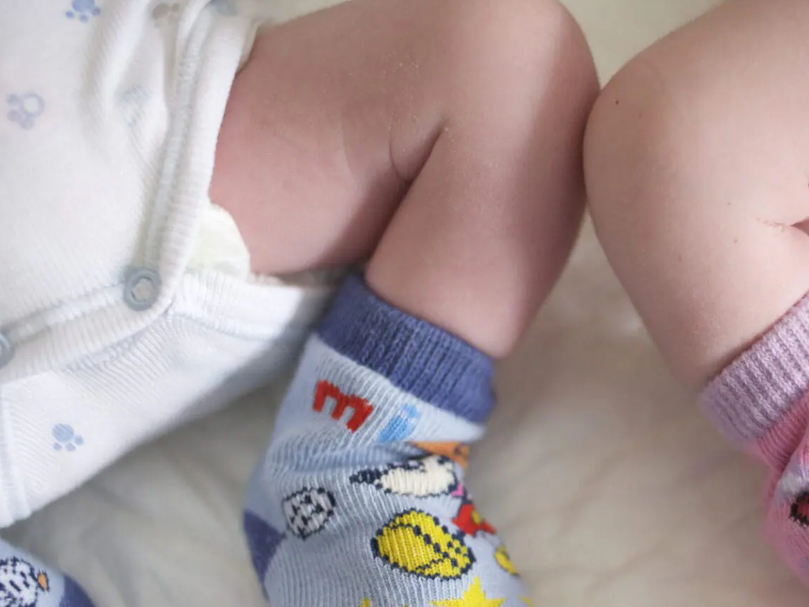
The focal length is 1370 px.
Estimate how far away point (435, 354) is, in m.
0.288
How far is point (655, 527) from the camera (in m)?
0.308
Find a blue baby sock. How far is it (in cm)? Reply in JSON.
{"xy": [391, 541], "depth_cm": 27.9}
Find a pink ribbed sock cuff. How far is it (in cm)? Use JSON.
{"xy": [791, 359], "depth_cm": 27.5}
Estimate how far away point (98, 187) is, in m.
0.275
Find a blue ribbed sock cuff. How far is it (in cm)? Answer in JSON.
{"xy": [409, 352], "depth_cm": 28.7}
